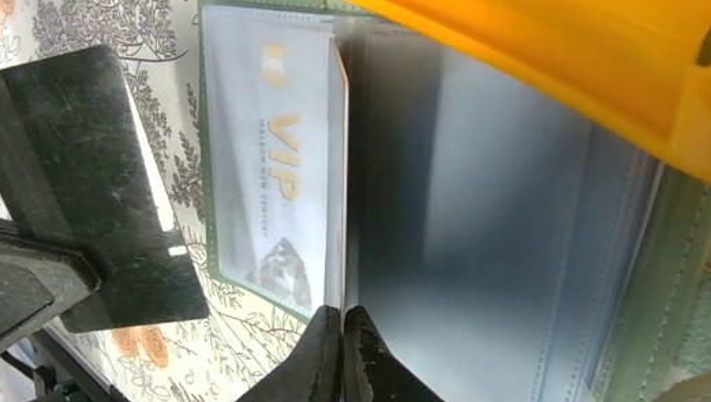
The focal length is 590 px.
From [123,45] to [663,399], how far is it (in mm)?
236

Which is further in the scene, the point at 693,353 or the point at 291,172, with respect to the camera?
the point at 291,172

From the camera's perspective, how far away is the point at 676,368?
0.114 metres

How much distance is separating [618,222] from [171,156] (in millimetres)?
184

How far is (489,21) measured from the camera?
88mm

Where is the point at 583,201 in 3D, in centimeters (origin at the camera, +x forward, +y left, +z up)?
(11.7, -4.5, 0.0)

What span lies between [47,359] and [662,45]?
1.505 ft

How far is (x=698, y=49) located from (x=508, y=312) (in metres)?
0.083

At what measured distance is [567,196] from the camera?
0.119 meters

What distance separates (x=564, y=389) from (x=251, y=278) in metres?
0.114

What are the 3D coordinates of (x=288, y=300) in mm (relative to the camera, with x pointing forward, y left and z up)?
(195, 22, -33)

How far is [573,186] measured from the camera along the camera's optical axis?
0.118m

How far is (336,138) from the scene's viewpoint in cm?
15.7

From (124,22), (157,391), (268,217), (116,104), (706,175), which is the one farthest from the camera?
(157,391)

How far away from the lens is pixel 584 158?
115mm

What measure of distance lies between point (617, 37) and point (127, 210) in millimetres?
143

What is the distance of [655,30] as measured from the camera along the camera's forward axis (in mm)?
66

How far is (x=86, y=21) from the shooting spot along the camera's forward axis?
274 millimetres

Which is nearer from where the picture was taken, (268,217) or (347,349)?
(347,349)

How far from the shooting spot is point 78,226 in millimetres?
177

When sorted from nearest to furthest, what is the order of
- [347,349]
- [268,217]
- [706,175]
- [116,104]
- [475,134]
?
[706,175] → [347,349] → [475,134] → [116,104] → [268,217]

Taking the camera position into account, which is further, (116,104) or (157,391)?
(157,391)

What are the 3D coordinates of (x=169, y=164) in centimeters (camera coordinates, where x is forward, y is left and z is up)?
(24.7, 7.8, 1.5)
